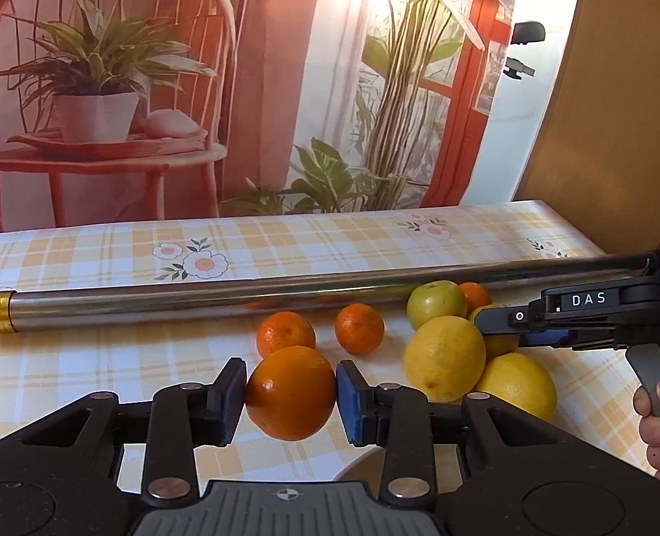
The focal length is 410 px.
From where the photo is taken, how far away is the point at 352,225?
444 millimetres

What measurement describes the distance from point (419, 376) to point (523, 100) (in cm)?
99.2

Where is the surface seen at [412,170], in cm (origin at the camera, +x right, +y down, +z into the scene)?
(15.9, -18.7, 75.7)

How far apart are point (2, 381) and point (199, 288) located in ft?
0.506

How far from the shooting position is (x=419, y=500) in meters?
0.059

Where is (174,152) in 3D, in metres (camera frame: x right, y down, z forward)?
(-0.248, -0.189, 0.608)

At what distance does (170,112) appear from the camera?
568mm

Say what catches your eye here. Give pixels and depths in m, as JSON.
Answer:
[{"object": "round orange fruit", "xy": [290, 392], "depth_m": 0.135}, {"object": "plaid-cloth bench", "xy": [78, 251], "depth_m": 0.313}]

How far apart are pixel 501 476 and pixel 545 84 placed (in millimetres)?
1046

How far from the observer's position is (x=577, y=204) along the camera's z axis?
2.061ft

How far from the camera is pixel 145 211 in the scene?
0.648m

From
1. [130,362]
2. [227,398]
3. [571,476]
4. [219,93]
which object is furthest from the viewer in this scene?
[219,93]

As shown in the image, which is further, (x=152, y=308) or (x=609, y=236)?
(x=609, y=236)

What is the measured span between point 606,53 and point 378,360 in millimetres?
628

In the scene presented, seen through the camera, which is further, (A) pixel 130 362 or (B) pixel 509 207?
(B) pixel 509 207

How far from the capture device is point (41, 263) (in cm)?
28.9

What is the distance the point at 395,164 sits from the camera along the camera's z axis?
0.743 metres

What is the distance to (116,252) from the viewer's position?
323 mm
